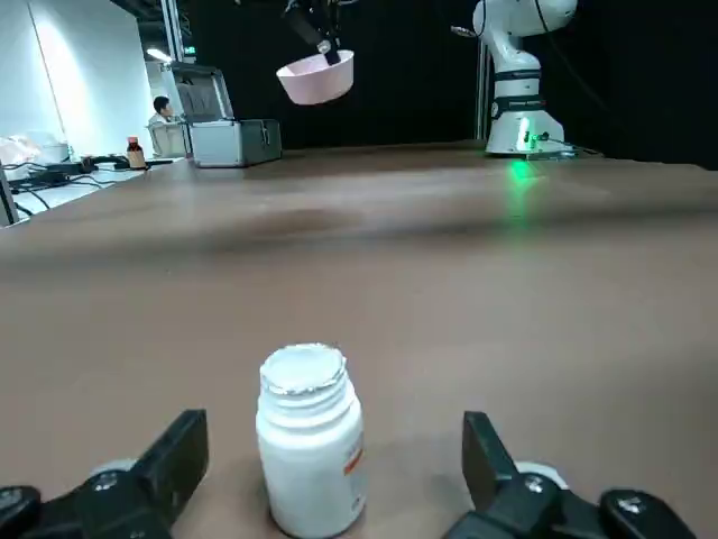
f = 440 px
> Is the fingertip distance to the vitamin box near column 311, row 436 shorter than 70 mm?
yes
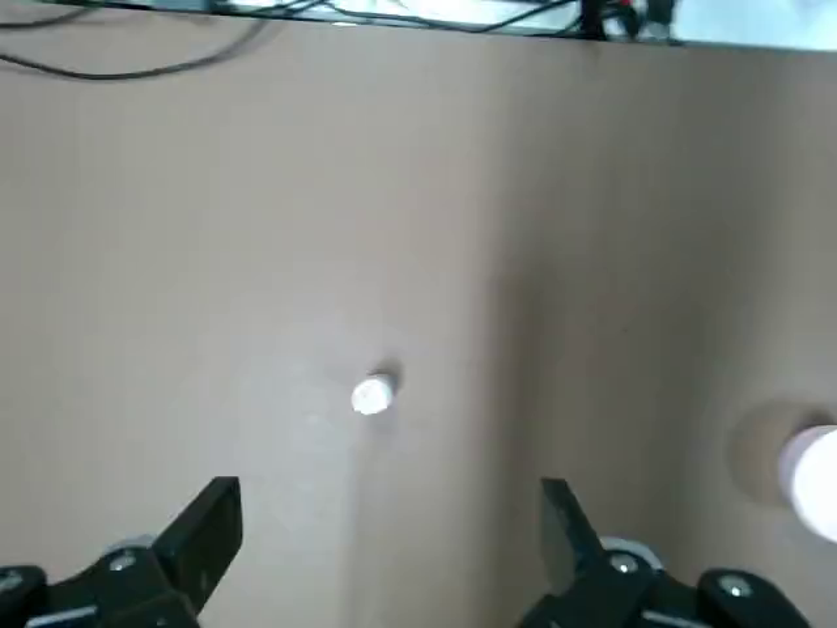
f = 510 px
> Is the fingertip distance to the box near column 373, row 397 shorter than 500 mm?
yes
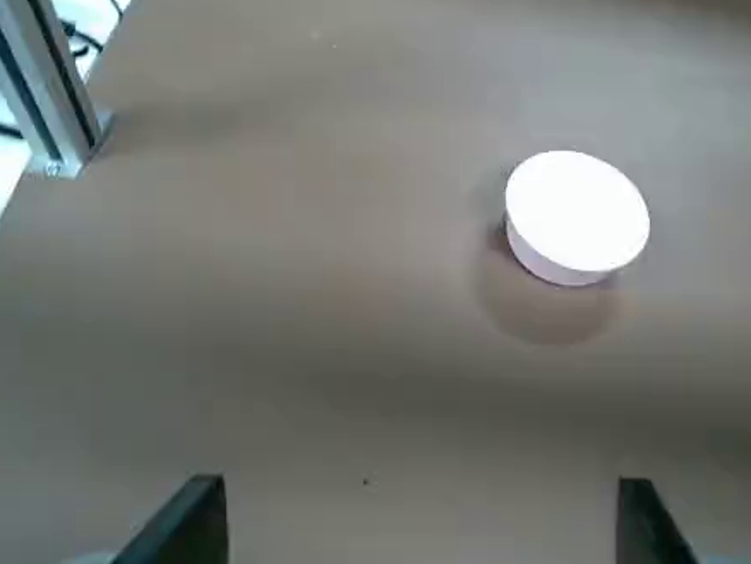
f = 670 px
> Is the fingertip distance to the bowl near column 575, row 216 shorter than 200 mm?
no
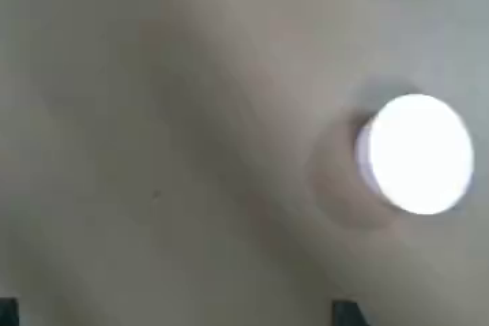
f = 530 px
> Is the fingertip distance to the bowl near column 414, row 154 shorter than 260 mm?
no
